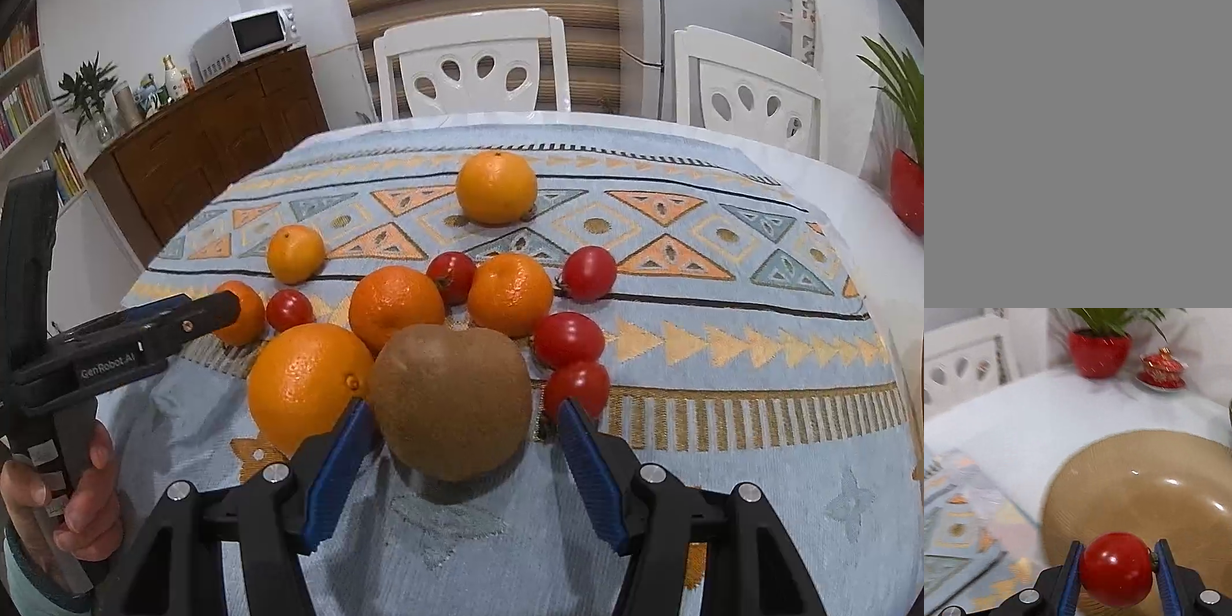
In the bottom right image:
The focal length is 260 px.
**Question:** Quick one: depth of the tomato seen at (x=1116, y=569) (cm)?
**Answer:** Along the camera's viewing axis, the tomato seen at (x=1116, y=569) is 10 cm out.

